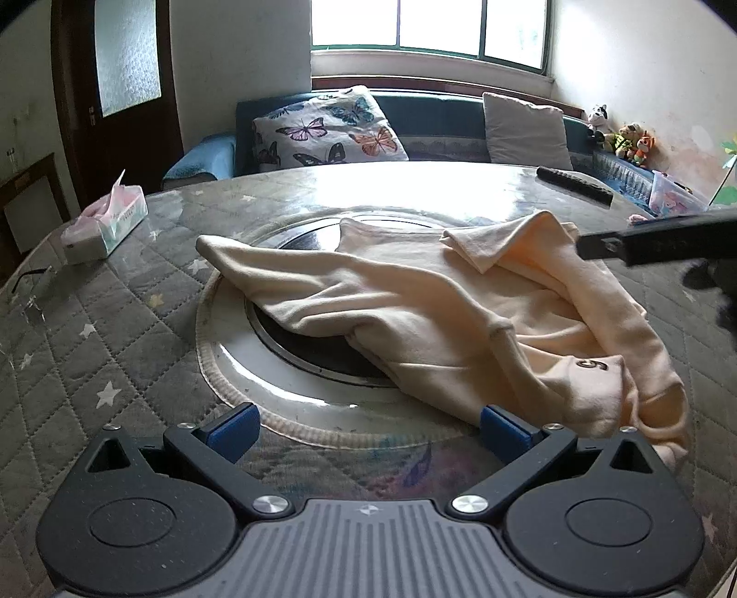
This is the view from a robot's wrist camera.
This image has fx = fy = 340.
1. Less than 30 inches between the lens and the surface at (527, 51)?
No
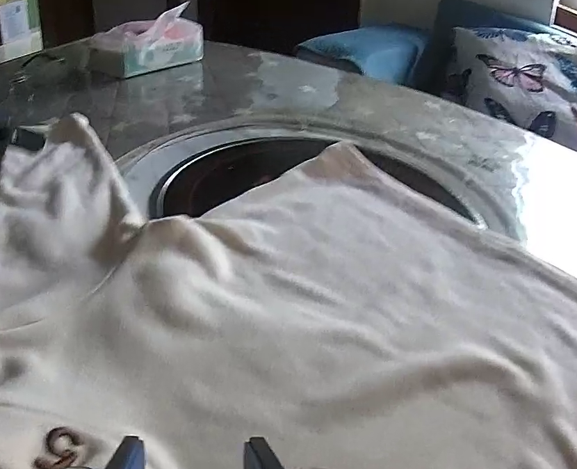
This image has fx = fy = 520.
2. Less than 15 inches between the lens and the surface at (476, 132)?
No
